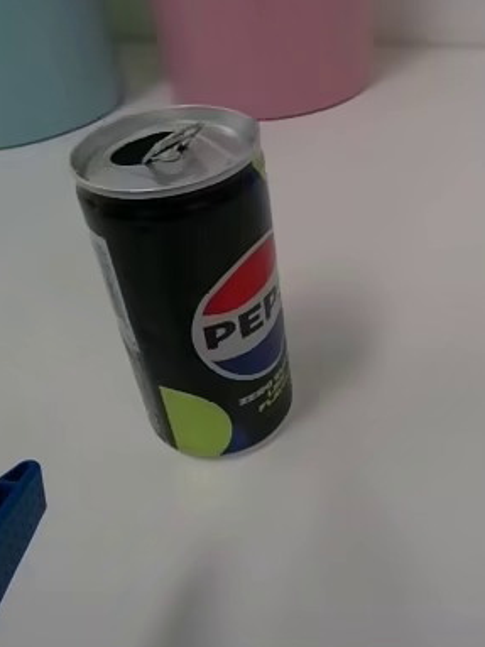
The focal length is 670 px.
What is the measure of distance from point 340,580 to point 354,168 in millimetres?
242

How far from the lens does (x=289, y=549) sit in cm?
19.5

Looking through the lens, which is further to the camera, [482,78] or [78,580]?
[482,78]

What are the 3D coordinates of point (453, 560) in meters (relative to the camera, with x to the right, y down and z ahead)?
(0.059, 0.066, 0.185)

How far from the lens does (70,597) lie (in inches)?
7.64

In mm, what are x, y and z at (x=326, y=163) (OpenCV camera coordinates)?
(48, -92, 374)

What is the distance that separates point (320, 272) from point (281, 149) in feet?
0.426

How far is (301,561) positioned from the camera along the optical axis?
0.192 metres

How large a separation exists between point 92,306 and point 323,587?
0.538ft

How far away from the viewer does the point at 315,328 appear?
26.7 centimetres

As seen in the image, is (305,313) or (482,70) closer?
(305,313)

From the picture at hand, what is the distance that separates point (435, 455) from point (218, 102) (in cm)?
29.9

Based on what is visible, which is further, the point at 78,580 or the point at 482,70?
the point at 482,70

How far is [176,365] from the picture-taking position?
0.197m

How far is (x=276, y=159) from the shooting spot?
1.266 feet

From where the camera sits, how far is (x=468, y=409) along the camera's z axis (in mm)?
225

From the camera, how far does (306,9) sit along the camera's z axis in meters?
0.389
